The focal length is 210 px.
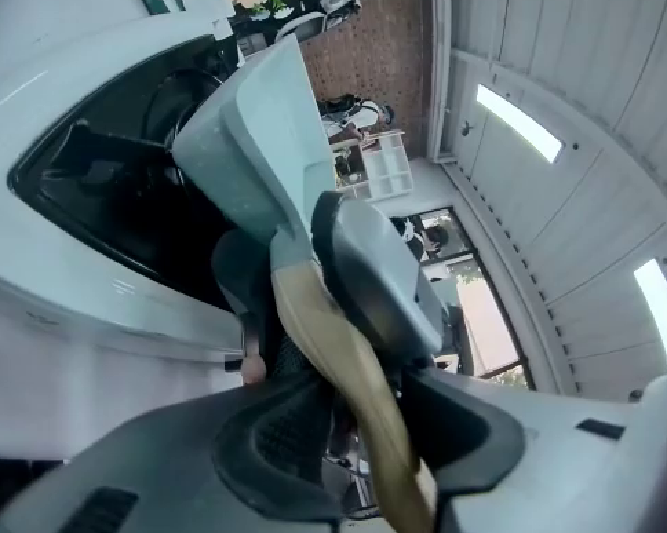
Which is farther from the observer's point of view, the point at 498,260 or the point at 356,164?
the point at 356,164

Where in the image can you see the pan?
[265, 120]

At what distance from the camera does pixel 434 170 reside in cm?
332.5

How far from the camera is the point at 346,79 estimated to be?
2.305m

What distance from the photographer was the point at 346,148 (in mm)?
3025

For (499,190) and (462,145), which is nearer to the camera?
(499,190)

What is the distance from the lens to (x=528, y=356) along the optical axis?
1.839 m

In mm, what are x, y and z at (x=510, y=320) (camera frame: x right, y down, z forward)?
(2356, 747, 2155)

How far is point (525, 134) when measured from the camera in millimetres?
1164

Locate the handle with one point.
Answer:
(354,382)

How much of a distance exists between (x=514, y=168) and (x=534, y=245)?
98.3cm

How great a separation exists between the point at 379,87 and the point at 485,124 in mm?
1600

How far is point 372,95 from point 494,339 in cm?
386.3

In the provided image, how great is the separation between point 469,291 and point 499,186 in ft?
5.064

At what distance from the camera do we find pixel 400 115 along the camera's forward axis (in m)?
2.794

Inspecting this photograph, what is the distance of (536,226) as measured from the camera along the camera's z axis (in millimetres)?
1695

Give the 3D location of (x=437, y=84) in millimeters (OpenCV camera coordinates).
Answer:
(1372, -2612, 2142)

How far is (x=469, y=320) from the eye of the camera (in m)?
2.362

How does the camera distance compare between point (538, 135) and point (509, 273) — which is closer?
point (538, 135)
